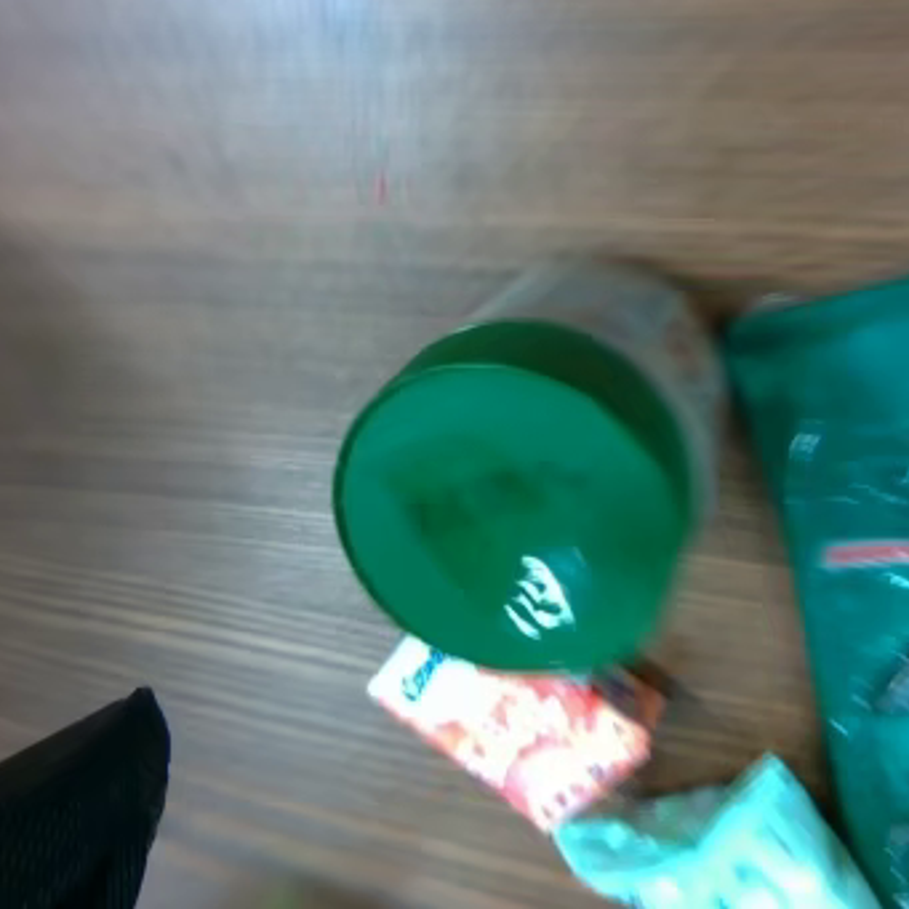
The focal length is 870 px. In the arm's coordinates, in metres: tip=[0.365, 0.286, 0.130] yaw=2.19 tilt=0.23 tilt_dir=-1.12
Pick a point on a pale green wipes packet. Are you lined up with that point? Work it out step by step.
Pale green wipes packet: at (731, 846)
Going straight down, the gripper lands at: (663, 502)
Offset right in the picture ≈ 0.018 m
Offset up in the picture ≈ -0.130 m
Picture right, in the arm's axes = (cos(yaw), sin(yaw)) = (cos(2.19), sin(2.19)) = (-0.580, 0.814)
Picture up, in the arm's axes = (-sin(yaw), cos(yaw)) = (-0.814, -0.580)
Move = offset right × picture right + offset up × picture up = 0.018 × (-0.580, 0.814) + (-0.130) × (-0.814, -0.580) = (0.095, 0.090) m
Target = tip + move = (0.365, 0.286) + (0.095, 0.090) = (0.460, 0.376) m
Length of the move = √(0.095² + 0.090²) = 0.131 m
Lined up (within 0.02 m)? 0.131 ≥ 0.02, so no
